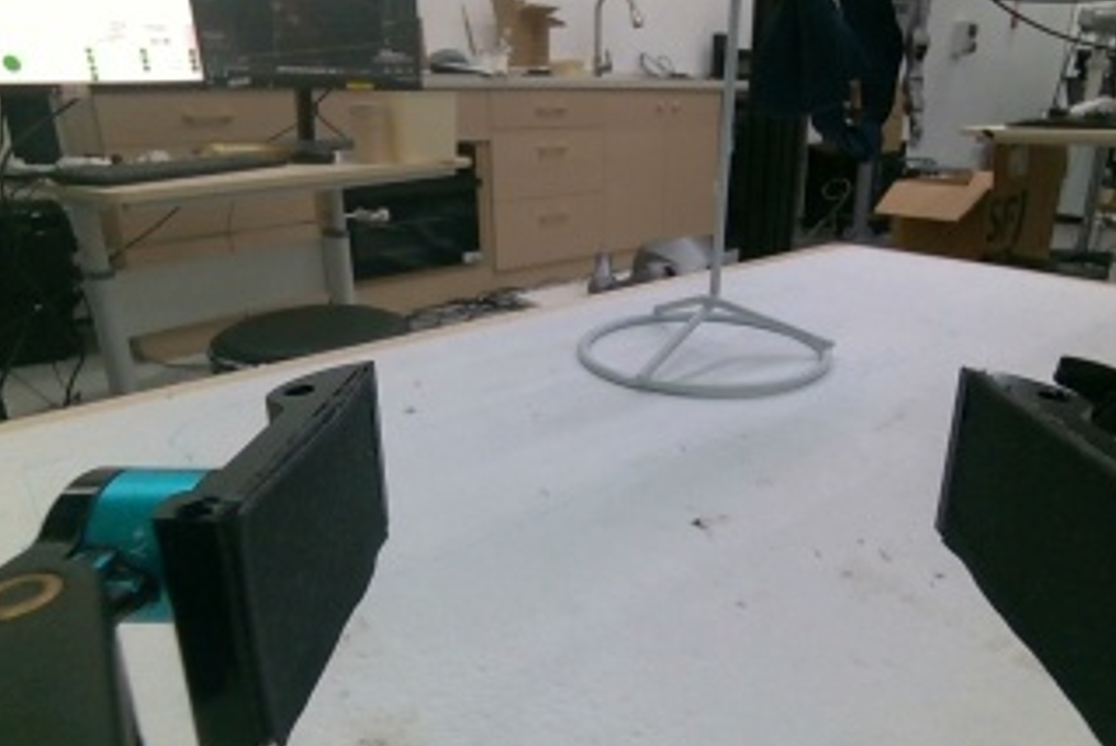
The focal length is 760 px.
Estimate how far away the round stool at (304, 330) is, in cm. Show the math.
Actual span ≈ 30.2 cm
Opposite edges: (207, 351), (392, 312)
Span in pixels = √((392 − 207)² + (351 − 312)²) = 189 px
Depth = focal length × actual span ÷ span in pixels = 760 × 30.2 ÷ 189 = 121.4 cm
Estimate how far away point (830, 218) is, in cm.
362.5
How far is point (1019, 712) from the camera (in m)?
0.175
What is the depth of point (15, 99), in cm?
143.0
